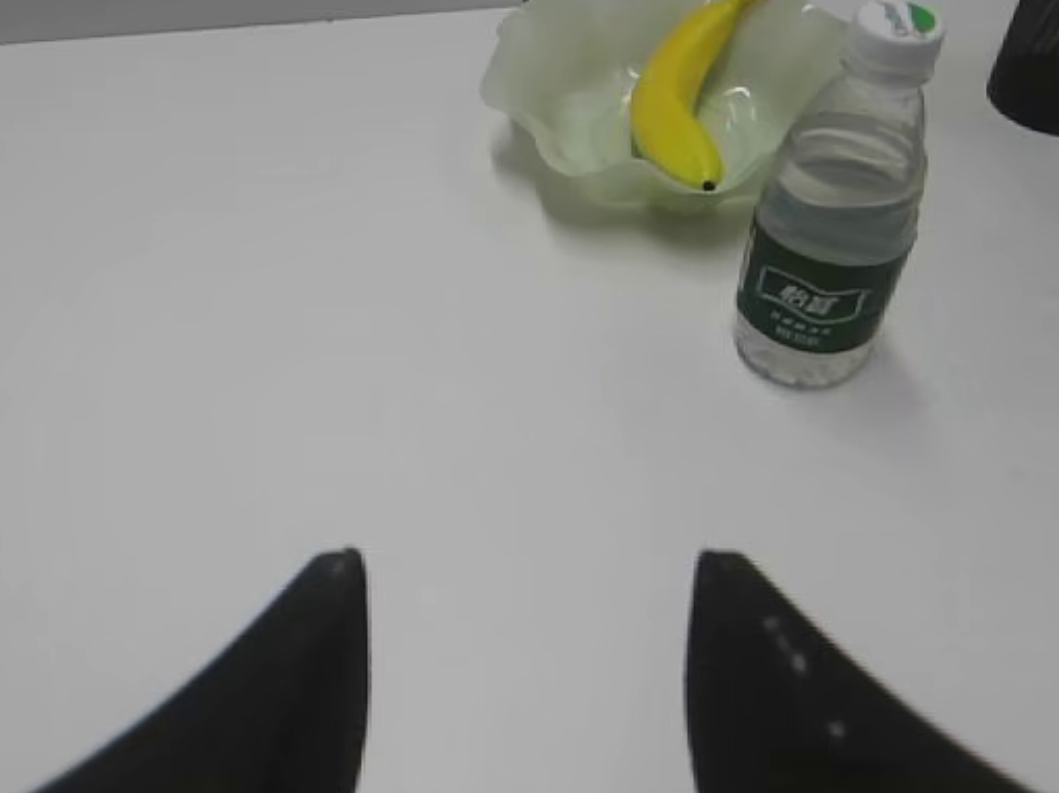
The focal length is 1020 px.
The true width of the bottle is 5.9 centimetres.
Ranking the bottle and the plate by depth, the farther comes out as the plate.
The physical length of the bottle comes to roughly 17.1 centimetres.
